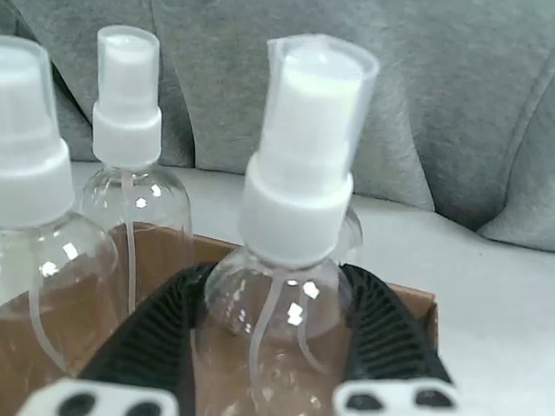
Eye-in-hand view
Prompt: Is the surface at [404, 113] or is the surface at [82, 383] the farther one from the camera?
Response: surface at [404, 113]

Prompt: Is the surface at [500, 48] or is the surface at [250, 287] the farther one from the camera?
Response: surface at [500, 48]

Prompt: Is the surface at [451, 411] or is the surface at [392, 313] the farther one from the camera?
Response: surface at [392, 313]

Prompt: Given 19 cm, is the surface at [223, 105] nearer the camera than that? Yes or no?
Response: No

Prompt: The surface at [404, 113] to the surface at [82, 383], how far, in centimeters? No need to be exact.
Response: 30

Prompt: Report the point-to-point distance between the surface at [250, 287] and the surface at [392, 313]. In centimeters, please. No need to be exact.
Response: 4

Prompt: Distance, the surface at [500, 48] to the surface at [451, 411], in centimeters? No need to be exact.
Response: 27

